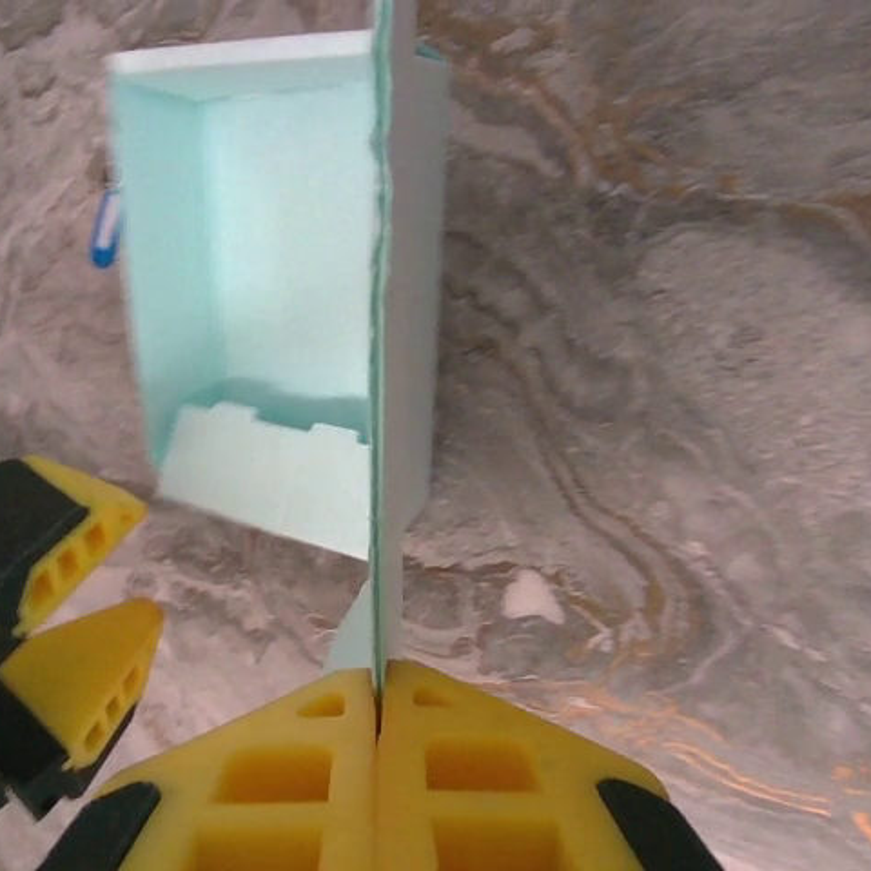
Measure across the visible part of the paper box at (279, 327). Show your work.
Actual span: about 15.9 cm
Opposite edges: (279, 39), (279, 534)
Span in the image = 534 - 39 = 495 px
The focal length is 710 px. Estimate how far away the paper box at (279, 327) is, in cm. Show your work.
Depth = focal length * actual span / span in the image = 710 * 15.9 / 495 = 22.8 cm
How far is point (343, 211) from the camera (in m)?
0.25
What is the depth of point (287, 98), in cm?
23.5
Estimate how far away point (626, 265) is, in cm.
23.4
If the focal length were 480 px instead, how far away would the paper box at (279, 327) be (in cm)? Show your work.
Depth = focal length * actual span / span in the image = 480 * 15.9 / 495 = 15.4 cm
